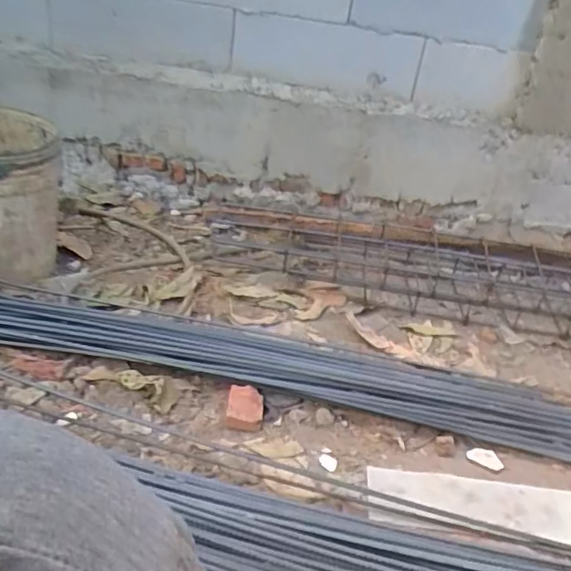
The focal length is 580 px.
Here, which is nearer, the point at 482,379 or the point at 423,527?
the point at 423,527

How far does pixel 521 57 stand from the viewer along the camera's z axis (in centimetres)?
153.9

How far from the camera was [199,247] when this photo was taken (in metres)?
1.659

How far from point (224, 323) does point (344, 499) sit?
536 mm

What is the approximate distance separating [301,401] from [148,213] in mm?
751

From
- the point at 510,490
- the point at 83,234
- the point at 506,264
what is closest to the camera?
the point at 510,490

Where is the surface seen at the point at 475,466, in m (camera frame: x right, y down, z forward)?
(0.397, 0.378, 1.201)

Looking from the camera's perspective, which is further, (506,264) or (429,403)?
(506,264)

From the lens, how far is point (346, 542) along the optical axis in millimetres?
975

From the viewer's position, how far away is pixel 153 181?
1.759m

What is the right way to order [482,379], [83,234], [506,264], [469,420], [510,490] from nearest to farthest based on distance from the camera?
[510,490]
[469,420]
[482,379]
[83,234]
[506,264]

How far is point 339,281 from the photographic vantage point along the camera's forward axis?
5.314ft

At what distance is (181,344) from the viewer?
1.259 metres

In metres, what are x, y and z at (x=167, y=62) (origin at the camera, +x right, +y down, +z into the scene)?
(-0.317, -0.598, 1.542)

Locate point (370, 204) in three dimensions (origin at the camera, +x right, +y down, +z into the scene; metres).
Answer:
(0.268, -0.257, 1.822)

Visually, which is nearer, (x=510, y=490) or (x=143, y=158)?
(x=510, y=490)

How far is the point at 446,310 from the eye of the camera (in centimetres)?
162.9

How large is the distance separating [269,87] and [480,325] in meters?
0.888

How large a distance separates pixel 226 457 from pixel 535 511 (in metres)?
0.597

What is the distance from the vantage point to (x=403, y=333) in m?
1.552

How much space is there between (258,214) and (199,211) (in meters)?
0.178

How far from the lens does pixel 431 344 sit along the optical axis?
1527mm

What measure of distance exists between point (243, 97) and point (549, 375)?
3.642 ft
